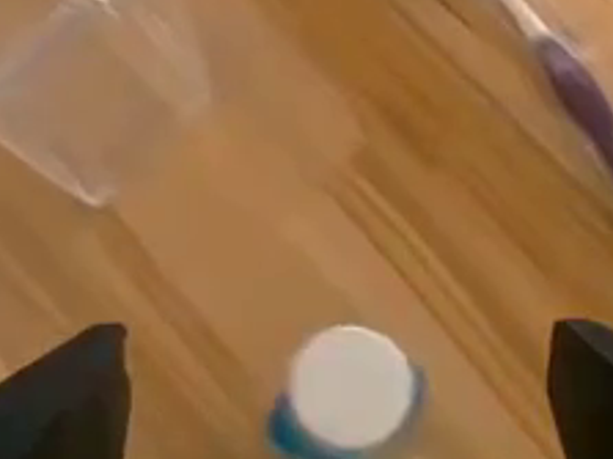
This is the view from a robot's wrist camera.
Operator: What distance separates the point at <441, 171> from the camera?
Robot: roughly 0.272 m
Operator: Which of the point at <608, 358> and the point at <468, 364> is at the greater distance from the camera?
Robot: the point at <468, 364>
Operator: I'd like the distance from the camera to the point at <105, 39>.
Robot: roughly 0.290 m
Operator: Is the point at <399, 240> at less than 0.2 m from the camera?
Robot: no
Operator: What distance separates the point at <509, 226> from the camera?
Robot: roughly 0.266 m
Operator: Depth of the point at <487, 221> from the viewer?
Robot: roughly 0.267 m
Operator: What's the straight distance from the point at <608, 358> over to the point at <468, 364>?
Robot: roughly 0.163 m
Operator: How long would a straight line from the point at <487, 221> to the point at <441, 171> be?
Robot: roughly 0.020 m
